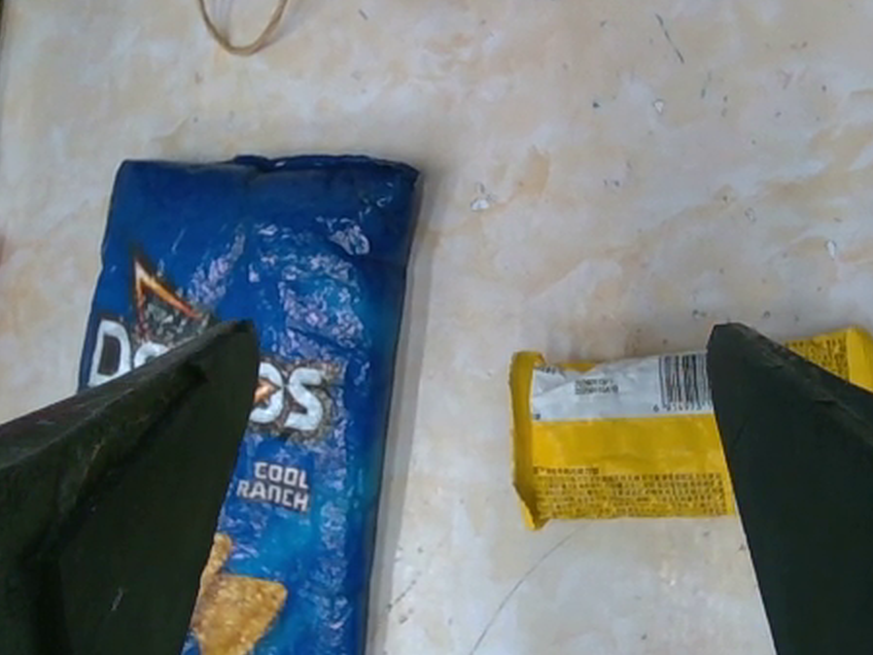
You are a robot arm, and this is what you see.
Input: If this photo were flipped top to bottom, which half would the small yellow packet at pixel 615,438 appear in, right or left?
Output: Right.
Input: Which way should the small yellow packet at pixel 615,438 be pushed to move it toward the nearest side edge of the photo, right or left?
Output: Right.
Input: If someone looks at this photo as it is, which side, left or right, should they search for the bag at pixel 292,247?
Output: Left.
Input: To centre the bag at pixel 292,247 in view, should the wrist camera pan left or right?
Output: Left.
